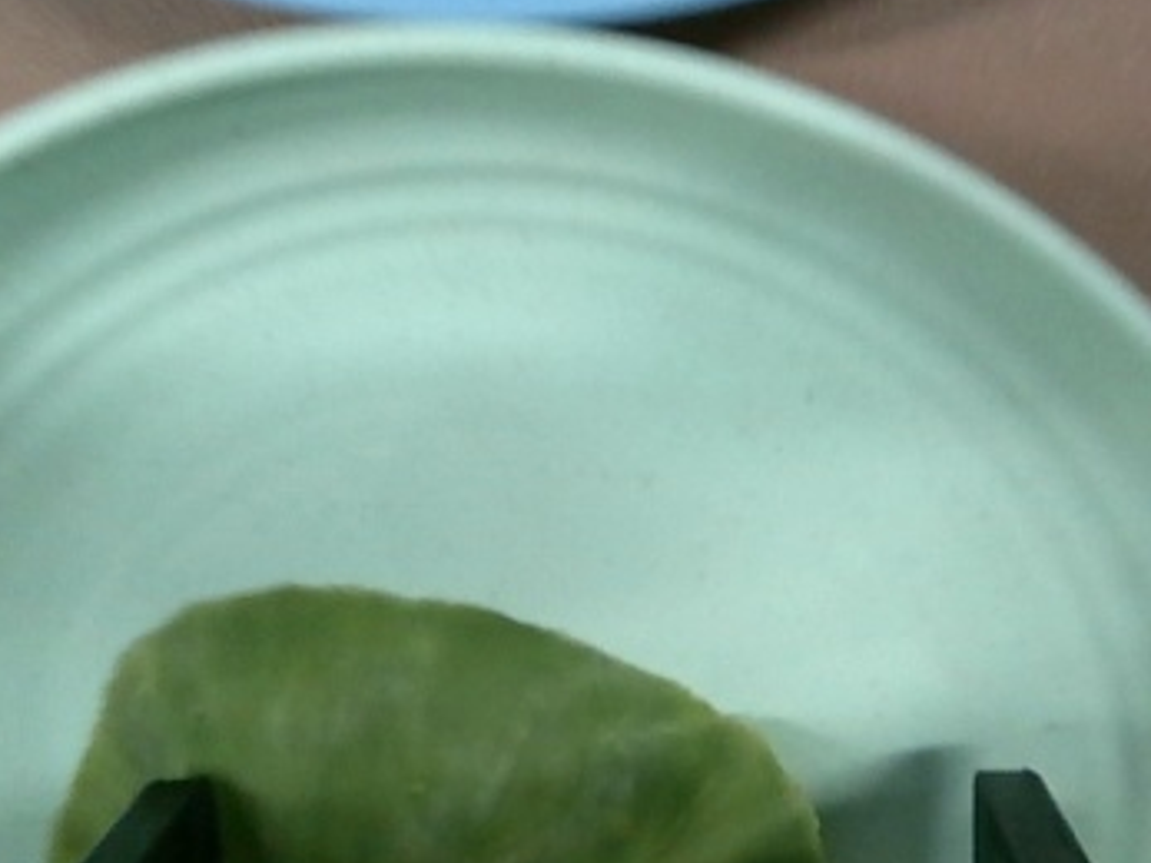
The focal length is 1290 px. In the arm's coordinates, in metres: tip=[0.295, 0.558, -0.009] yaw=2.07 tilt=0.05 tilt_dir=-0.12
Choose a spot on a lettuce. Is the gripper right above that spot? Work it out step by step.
Lettuce: at (485, 854)
Spot straight below the gripper: (600, 791)
Gap right in the image ≈ -0.010 m
Gap up in the image ≈ 0.008 m, after correcting for the viewing angle (in raw pixels, the point is below the landing spot)
Image right, in the arm's axes = (cos(yaw), sin(yaw)) = (cos(2.07), sin(2.07)) = (-0.479, 0.878)
Image up, in the arm's axes = (-sin(yaw), cos(yaw)) = (-0.878, -0.479)
Move = gap right × image right + gap up × image up = -0.010 × (-0.479, 0.878) + 0.008 × (-0.878, -0.479) = (-0.002, -0.013) m
Target = tip + move = (0.295, 0.558) + (-0.002, -0.013) = (0.293, 0.545) m
Distance to move = √((-0.002)² + (-0.013)²) = 0.013 m
Lined up (within 0.02 m)? 0.013 < 0.02, so yes
